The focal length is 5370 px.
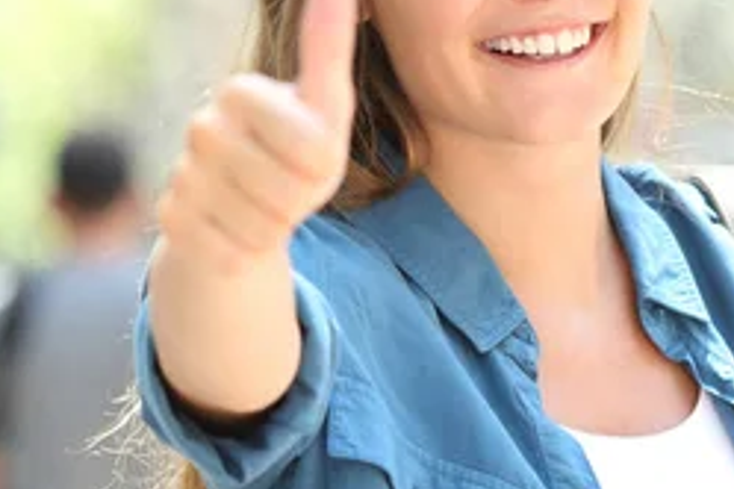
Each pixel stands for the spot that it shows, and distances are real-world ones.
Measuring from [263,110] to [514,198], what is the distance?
97 centimetres

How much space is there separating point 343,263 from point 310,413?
38cm

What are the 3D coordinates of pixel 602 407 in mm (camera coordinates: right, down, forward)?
(192, 133, 4379)

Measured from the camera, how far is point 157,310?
12.3 ft

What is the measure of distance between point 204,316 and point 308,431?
0.60ft

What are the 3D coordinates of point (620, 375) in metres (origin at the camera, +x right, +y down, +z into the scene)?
(0.21, 0.11, 4.45)

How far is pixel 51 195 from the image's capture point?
39.9 feet

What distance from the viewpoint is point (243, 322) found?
145 inches

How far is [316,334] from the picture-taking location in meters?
3.85

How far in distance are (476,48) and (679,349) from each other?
0.34 meters

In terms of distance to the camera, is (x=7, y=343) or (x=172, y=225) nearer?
(x=172, y=225)

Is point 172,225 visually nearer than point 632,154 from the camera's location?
Yes

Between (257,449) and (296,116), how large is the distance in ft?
1.29

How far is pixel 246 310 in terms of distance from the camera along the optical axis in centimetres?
368

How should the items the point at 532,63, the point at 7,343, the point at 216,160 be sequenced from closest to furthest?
the point at 216,160 → the point at 532,63 → the point at 7,343

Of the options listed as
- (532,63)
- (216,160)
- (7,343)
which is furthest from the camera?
(7,343)

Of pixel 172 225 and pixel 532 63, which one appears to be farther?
pixel 532 63

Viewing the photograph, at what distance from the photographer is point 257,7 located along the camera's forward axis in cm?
461

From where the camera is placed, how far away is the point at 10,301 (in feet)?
39.2

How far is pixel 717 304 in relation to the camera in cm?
468

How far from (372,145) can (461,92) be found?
13 cm

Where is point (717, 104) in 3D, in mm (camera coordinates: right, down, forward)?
(364, -145, 5569)

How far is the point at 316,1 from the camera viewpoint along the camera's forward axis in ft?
11.9
